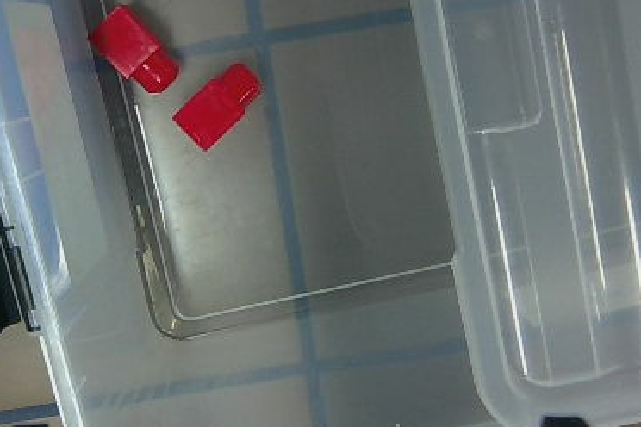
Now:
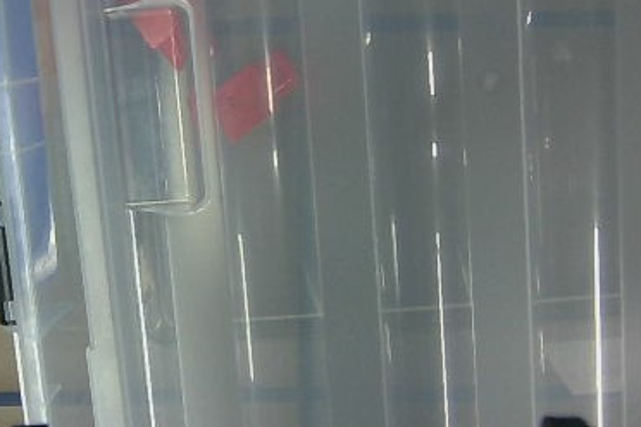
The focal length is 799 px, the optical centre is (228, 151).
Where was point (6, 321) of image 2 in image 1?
[31, 327]
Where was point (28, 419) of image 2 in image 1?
[61, 409]
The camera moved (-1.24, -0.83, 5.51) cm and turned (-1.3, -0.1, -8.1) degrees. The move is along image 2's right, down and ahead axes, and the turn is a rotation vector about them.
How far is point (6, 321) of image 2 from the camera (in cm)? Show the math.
Match in image 1: (31, 327)
Lens distortion: small
Without the rotation = (31, 327) rotated by (1.3, 0.1, 8.1) degrees = (12, 279)
Disparity in y = 279 - 321 = -42 px
Pixels from centre = 279 - 151 = 128 px
Depth = (focal length * move down - pixels from centre * move ahead) / disparity = (799 * (-0.83) - 128 * 5.51) / (-42) = (-663.17 - 705.28) / (-42) = -1368.45 / (-42) = 32.6 cm
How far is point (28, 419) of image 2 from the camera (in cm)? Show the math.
Match in image 1: (61, 409)
Lens distortion: small
Without the rotation = (61, 409) rotated by (1.3, 0.1, 8.1) degrees = (30, 363)
Disparity in y = 363 - 419 = -56 px
Pixels from centre = 363 - 151 = 212 px
Depth = (focal length * move down - pixels from centre * move ahead) / disparity = (799 * (-0.83) - 212 * 5.51) / (-56) = (-663.17 - 1168.12) / (-56) = -1831.29 / (-56) = 32.7 cm
